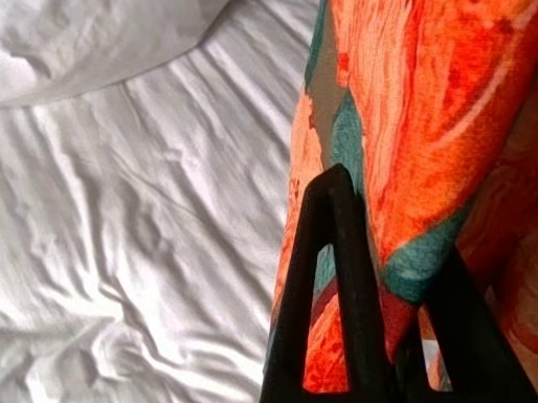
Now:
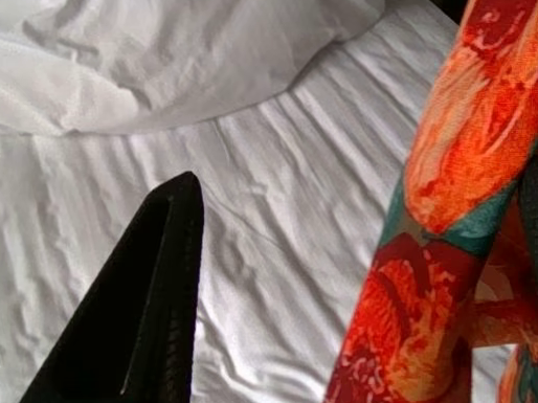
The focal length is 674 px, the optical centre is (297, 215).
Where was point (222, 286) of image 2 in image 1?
[138, 262]
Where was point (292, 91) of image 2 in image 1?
[203, 47]
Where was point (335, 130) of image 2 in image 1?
[250, 86]
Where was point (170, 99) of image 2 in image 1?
[70, 66]
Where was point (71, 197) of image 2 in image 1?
out of view
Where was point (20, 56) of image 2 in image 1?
out of view
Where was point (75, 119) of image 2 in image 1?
out of view
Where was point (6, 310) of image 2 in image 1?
out of view
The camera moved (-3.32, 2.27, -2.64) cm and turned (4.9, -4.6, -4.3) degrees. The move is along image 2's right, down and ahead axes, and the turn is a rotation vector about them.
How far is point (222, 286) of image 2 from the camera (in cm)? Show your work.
Same point in image 1: (138, 262)
Lens distortion: small
With the camera's turn undone = (138, 262) rotated by (-4.9, 4.6, 4.3) degrees = (188, 309)
Shift in x = 188 - 222 = -34 px
Pixels from centre = 188 - 297 = -109 px
Depth = (focal length · move right - pixels from centre · move ahead) / shift = (674 · (-3.32) - (-109) · (-2.64)) / (-34) = (-2237.68 - 287.76) / (-34) = -2525.44 / (-34) = 74.3 cm
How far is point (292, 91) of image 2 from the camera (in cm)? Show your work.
Same point in image 1: (203, 47)
Lens distortion: small
With the camera's turn undone = (203, 47) rotated by (-4.9, 4.6, 4.3) degrees = (269, 104)
Shift in x = 269 - 292 = -23 px
Pixels from centre = 269 - 297 = -28 px
Depth = (focal length · move right - pixels from centre · move ahead) / shift = (674 · (-3.32) - (-28) · (-2.64)) / (-23) = (-2237.68 - 73.92) / (-23) = -2311.6 / (-23) = 100.5 cm
